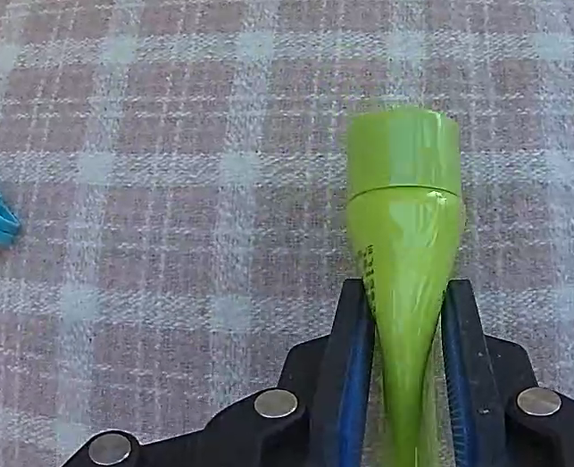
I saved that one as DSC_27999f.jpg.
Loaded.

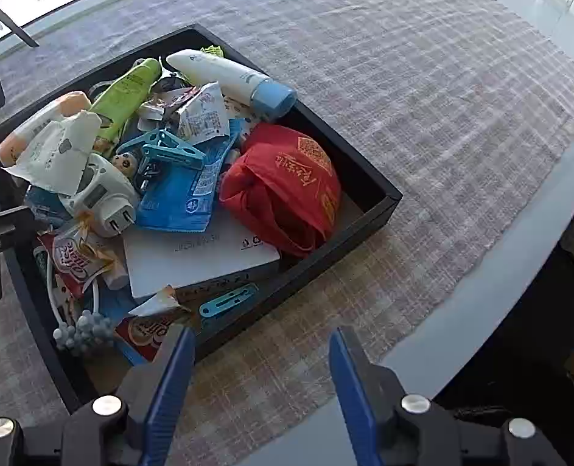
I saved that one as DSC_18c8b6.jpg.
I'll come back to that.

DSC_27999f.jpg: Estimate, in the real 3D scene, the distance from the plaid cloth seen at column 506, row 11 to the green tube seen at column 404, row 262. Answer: 10.1 centimetres
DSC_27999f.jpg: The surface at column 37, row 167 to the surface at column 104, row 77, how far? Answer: 3.5 centimetres
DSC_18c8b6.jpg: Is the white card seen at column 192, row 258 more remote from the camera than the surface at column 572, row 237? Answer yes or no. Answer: no
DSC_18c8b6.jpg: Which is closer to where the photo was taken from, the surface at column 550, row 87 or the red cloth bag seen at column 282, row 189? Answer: the red cloth bag seen at column 282, row 189
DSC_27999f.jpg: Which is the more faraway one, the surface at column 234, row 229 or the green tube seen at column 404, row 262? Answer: the surface at column 234, row 229
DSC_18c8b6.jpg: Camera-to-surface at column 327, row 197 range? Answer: 31.0 centimetres
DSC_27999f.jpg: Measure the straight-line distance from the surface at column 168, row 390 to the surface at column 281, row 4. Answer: 11.8 centimetres
